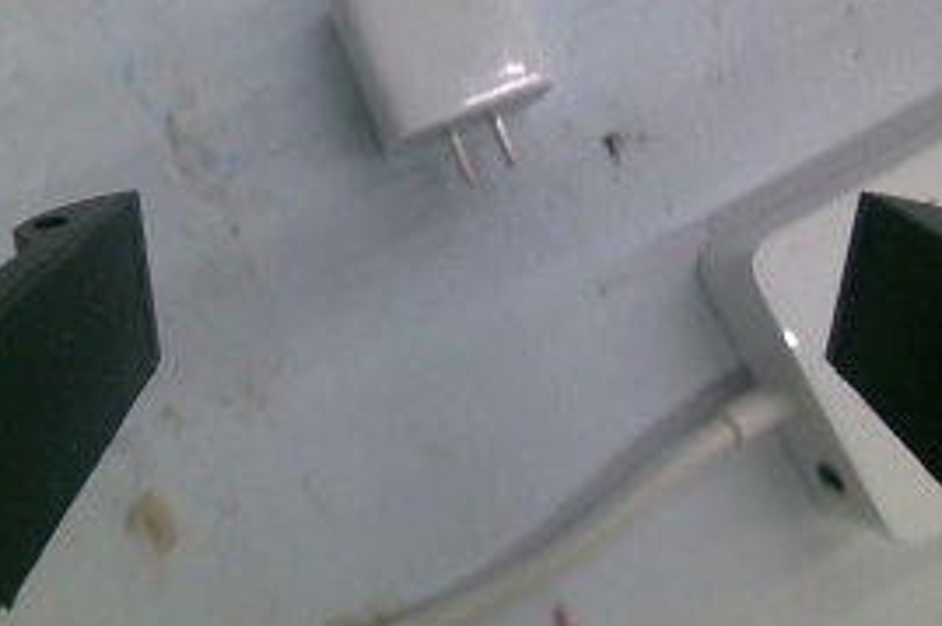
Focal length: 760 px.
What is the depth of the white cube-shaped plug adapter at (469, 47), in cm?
20.0
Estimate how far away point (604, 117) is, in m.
0.223
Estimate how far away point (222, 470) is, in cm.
19.9
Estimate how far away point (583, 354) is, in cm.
21.2
